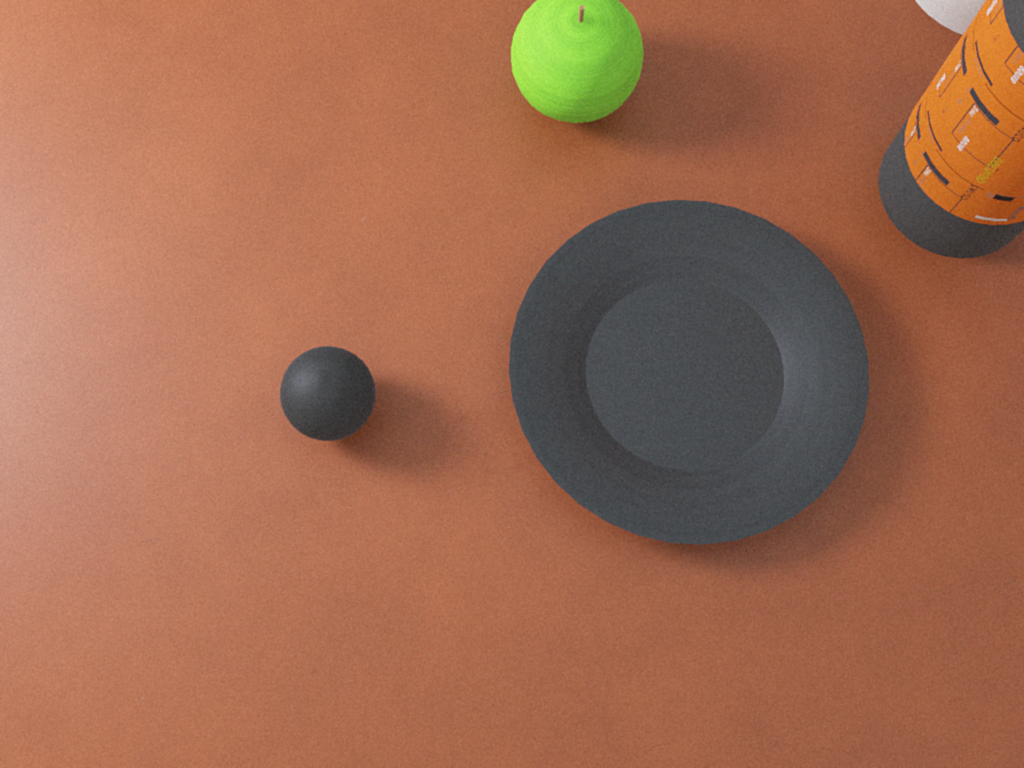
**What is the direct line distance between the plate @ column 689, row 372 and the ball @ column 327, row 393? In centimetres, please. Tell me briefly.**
16.9 cm

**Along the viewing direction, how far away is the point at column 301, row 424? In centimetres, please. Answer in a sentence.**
I'd say 50.3 cm.

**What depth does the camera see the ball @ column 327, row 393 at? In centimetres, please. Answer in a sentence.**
It's 49.6 cm away.

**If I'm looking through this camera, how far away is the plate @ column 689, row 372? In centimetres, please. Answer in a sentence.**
It's roughly 53.8 cm from the lens.

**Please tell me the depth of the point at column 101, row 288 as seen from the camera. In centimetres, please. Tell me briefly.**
Somewhere near 55.4 cm.

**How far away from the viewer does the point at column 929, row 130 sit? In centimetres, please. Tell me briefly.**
Estimated at 50.1 cm.

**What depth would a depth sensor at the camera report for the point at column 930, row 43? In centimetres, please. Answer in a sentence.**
I'd say 59.1 cm.

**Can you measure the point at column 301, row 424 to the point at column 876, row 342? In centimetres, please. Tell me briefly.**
roughly 27.2 cm

